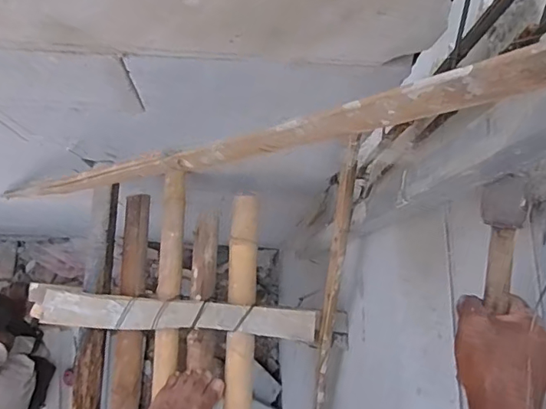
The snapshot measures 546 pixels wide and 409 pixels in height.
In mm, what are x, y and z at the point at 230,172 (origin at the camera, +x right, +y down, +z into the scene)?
(-113, -85, 1268)

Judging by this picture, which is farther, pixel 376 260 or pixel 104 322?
pixel 104 322

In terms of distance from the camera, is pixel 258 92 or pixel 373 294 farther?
pixel 373 294

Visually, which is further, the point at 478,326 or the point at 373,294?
the point at 373,294

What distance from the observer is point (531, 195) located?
50.7 centimetres

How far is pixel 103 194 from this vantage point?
3.373ft

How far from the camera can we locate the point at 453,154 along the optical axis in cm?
41.0

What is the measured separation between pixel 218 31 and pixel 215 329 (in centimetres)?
66.0

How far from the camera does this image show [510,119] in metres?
0.32

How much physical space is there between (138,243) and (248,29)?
26.82 inches

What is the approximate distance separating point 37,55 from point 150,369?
0.68 metres

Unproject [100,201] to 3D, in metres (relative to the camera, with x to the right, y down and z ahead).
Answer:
(-0.367, -0.008, 1.029)

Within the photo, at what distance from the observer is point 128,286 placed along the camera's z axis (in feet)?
3.40

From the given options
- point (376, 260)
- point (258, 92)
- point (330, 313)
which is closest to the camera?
point (258, 92)

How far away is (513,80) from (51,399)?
2.65 m

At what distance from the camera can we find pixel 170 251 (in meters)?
1.04

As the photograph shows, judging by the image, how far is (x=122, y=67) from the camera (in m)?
0.56

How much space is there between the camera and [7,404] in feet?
6.55

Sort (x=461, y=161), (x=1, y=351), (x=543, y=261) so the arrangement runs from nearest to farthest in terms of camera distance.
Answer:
(x=461, y=161)
(x=543, y=261)
(x=1, y=351)

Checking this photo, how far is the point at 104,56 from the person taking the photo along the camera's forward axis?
0.54m

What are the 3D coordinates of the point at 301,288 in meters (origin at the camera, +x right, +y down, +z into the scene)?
(0.110, 0.331, 2.061)

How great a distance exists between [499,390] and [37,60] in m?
0.57

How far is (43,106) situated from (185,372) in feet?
1.89
